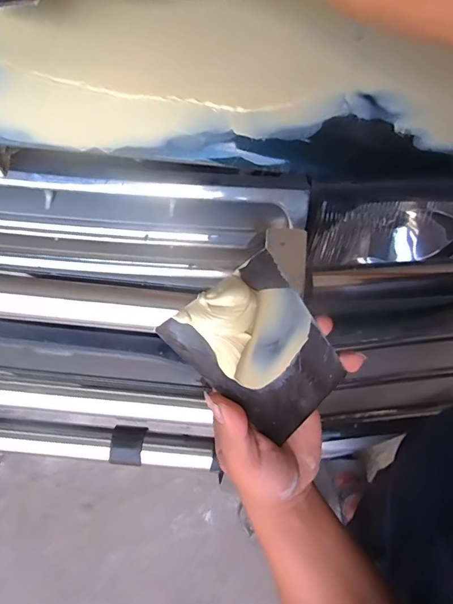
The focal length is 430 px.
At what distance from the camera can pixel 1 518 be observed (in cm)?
121.7

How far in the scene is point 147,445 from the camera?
0.628 meters

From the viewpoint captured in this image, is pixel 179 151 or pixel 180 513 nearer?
pixel 179 151

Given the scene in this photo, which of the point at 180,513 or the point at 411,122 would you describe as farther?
the point at 180,513

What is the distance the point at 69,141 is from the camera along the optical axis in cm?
36.8

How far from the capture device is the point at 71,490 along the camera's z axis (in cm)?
127.1

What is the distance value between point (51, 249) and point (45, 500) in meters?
1.036

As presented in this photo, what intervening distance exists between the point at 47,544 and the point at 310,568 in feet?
3.791

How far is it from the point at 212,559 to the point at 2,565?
1.886ft

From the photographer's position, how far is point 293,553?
1.022 feet

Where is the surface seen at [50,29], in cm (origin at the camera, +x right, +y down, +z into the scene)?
(-14.5, -22.4, 35.2)

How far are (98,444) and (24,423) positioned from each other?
0.118m

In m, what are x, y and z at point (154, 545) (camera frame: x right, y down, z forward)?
(-0.204, 0.689, 1.210)

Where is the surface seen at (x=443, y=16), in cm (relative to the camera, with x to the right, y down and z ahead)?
(13.1, -17.2, 25.7)

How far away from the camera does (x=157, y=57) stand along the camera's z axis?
1.172ft

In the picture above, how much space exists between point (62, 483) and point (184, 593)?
1.530 feet

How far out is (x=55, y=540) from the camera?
1.201 m

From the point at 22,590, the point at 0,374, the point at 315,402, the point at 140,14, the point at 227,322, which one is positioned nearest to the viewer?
the point at 227,322

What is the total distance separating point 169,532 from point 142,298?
106.5 cm

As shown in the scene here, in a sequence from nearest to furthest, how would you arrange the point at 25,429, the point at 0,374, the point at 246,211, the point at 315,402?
the point at 315,402 < the point at 246,211 < the point at 0,374 < the point at 25,429

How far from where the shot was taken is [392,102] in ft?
1.219

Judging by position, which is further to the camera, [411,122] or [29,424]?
[29,424]

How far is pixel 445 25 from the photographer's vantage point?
0.859ft
